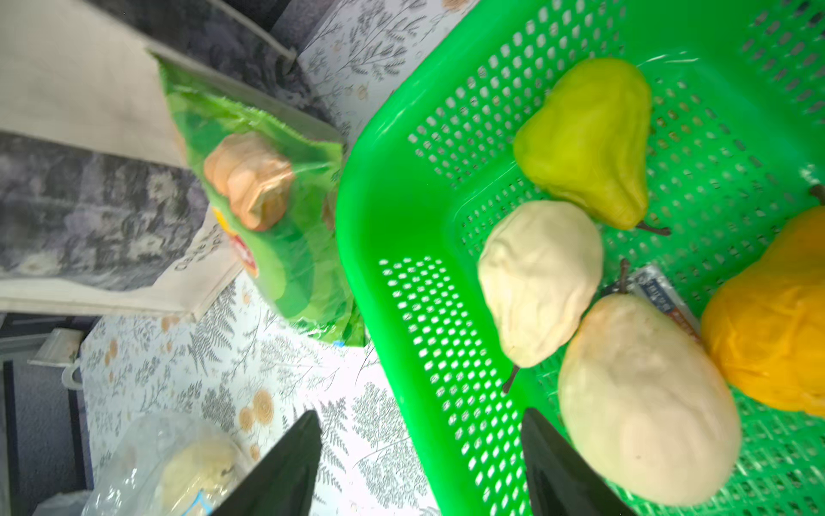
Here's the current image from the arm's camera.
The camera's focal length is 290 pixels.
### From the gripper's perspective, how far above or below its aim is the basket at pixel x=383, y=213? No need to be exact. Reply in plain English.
Around 26mm up, I think.

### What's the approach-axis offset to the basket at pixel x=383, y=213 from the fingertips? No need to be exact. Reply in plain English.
125mm from the fingertips.

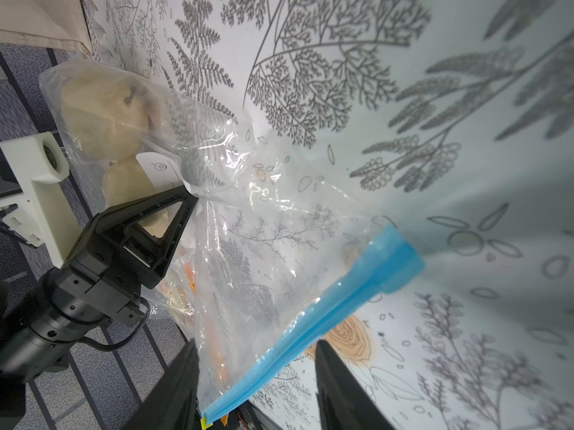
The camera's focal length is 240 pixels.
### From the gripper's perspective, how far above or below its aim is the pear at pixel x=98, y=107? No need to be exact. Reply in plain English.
Around 74mm up, I think.

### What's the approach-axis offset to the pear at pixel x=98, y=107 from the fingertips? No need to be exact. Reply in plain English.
160mm from the fingertips.

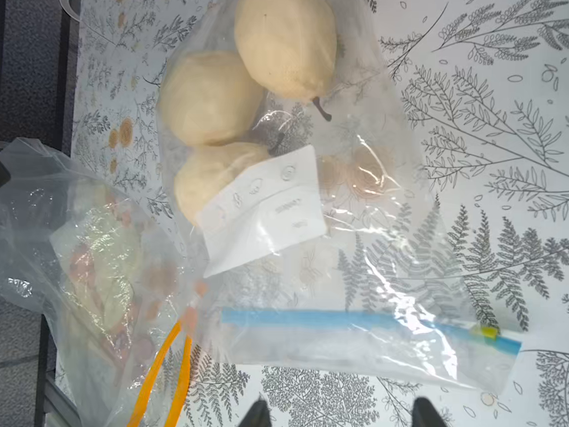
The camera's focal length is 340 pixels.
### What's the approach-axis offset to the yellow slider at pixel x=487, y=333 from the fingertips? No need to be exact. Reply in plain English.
94mm from the fingertips.

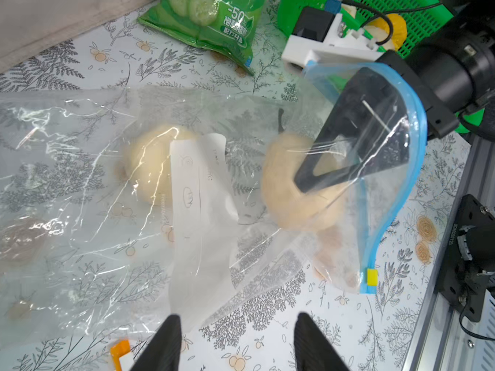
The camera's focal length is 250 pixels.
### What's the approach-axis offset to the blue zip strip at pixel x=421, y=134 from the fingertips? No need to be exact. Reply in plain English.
82mm from the fingertips.

